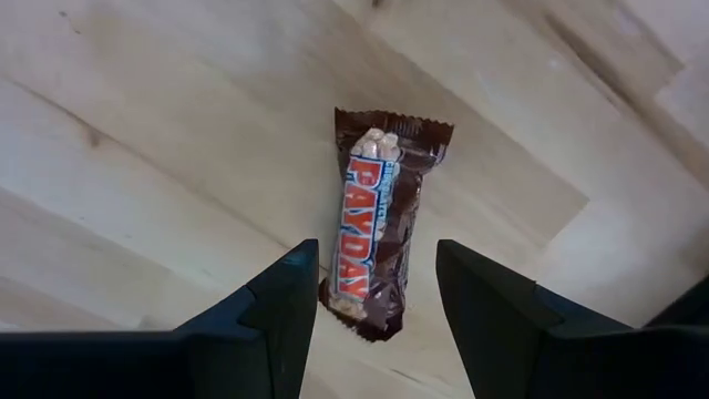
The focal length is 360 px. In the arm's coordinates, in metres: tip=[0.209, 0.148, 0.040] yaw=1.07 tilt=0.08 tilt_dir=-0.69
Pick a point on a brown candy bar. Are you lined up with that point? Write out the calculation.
Brown candy bar: at (377, 222)
Spot straight below the gripper: (382, 219)
Gap right in the image ≈ -0.002 m
Gap up in the image ≈ -0.001 m
Image right, in the arm's axes = (cos(yaw), sin(yaw)) = (cos(1.07), sin(1.07)) = (0.480, 0.877)
Image up, in the arm's axes = (-sin(yaw), cos(yaw)) = (-0.877, 0.480)
Move = gap right × image right + gap up × image up = -0.002 × (0.480, 0.877) + (-0.001) × (-0.877, 0.480) = (0.000, -0.002) m
Goal = tip + move = (0.209, 0.148) + (0.000, -0.002) = (0.209, 0.146) m
Distance to move = √(0.000² + (-0.002)²) = 0.002 m
Lined up (within 0.02 m)? 0.002 < 0.02, so yes
